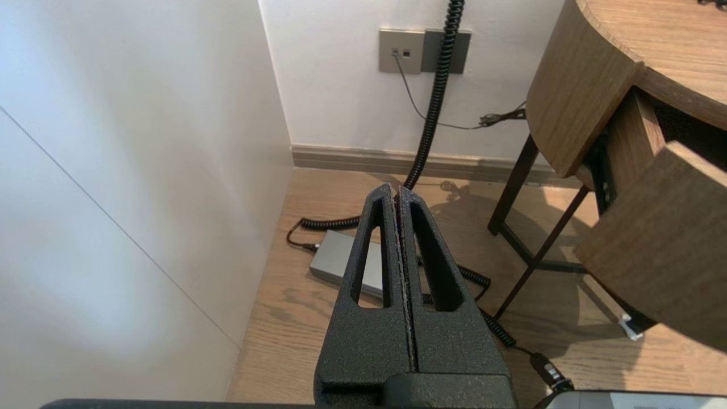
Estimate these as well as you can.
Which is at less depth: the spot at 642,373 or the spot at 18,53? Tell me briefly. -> The closer one is the spot at 18,53.
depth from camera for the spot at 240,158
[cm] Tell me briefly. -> 65.8 centimeters or so.
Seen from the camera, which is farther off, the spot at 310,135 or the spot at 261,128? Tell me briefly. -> That would be the spot at 310,135.
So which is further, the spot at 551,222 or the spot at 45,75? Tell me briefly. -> The spot at 551,222 is the more distant one.
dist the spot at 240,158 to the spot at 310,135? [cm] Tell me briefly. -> 29.8 centimeters or so.
